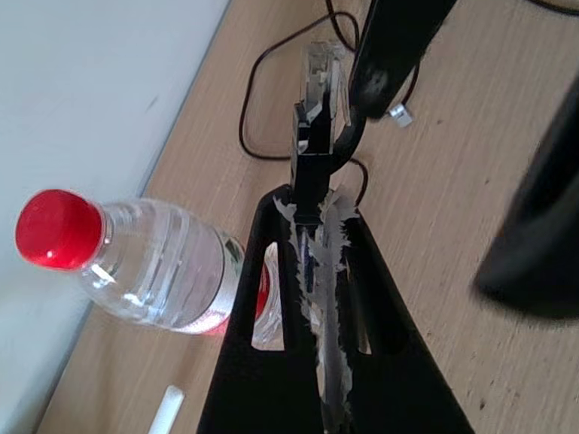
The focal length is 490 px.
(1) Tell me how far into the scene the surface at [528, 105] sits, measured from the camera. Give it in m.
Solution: ~0.337 metres
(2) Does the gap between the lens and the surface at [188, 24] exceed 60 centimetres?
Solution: No
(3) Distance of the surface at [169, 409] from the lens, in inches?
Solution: ~13.8 inches
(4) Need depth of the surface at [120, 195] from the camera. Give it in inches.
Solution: ~17.4 inches
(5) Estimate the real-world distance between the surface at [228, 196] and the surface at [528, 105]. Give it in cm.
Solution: ~23.5 centimetres
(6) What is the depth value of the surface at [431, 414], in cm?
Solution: ~7.3 centimetres
